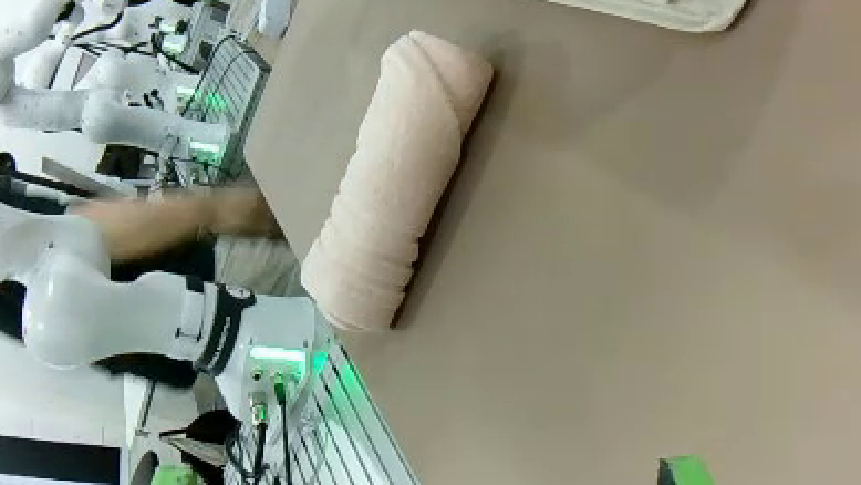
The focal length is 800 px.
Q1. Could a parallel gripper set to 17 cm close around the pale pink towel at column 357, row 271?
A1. yes

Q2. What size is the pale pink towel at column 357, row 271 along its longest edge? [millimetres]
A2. approx. 211 mm

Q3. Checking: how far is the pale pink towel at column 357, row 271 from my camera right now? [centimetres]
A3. approx. 55.2 cm

